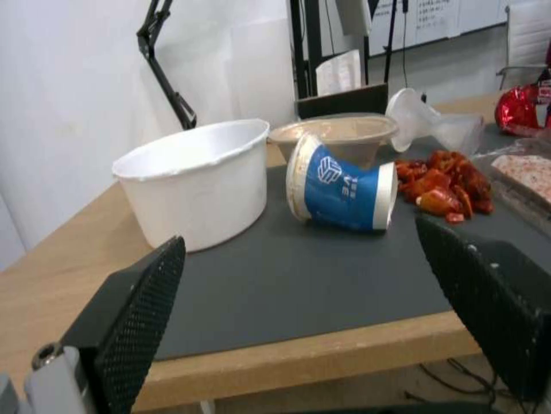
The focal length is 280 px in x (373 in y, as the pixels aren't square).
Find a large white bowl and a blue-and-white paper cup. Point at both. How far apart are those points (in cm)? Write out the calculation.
Large white bowl: at (194, 184), depth ≈ 32.5 cm
Blue-and-white paper cup: at (330, 190), depth ≈ 31.6 cm
Difference in the image plane ≈ 15.6 cm
Depth difference = 32.5 − 31.6 = 0.9 cm
Straight-line distance = √(difference in the image plane² + depth difference²) = √(15.6² + 0.9²) = 15.6 cm
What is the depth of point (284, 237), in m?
0.358
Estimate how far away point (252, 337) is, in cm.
24.1
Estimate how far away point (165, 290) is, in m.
0.103
